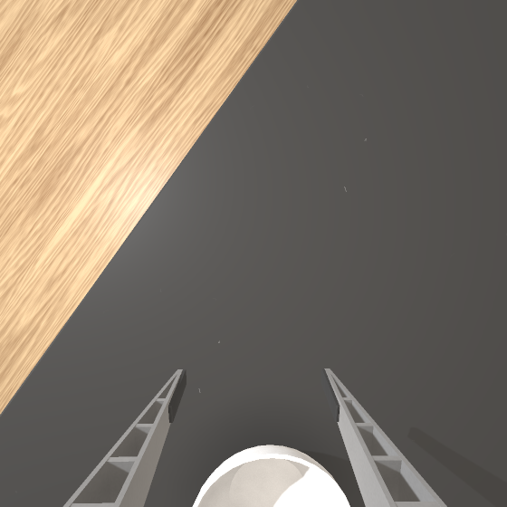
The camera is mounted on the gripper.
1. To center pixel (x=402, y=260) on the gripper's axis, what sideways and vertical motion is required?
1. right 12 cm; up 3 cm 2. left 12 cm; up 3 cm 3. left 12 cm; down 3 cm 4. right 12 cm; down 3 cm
1
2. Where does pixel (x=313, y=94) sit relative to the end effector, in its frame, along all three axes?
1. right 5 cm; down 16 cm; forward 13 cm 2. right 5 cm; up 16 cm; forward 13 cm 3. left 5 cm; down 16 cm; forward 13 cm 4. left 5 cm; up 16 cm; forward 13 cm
2
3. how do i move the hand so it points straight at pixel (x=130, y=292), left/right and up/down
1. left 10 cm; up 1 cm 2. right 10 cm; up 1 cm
1
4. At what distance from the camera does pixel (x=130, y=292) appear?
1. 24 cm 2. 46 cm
1
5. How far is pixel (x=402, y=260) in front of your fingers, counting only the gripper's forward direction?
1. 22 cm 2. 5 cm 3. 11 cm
3
